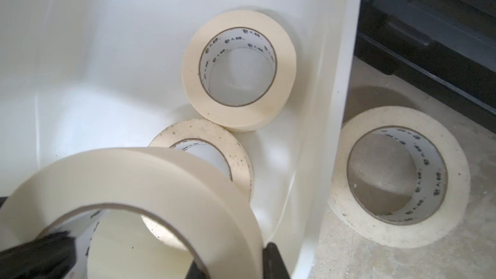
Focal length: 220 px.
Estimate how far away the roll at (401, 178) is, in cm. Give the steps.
Actual size ≈ 11.3 cm
Endpoints: (391, 246), (413, 109)
Size in the image = √((413 - 391)² + (246 - 109)²) = 139 px
Depth = focal length × actual size / size in the image = 220 × 11.3 / 139 = 17.9 cm
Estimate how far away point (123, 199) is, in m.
0.077
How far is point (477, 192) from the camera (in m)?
0.211
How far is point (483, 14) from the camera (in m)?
0.159
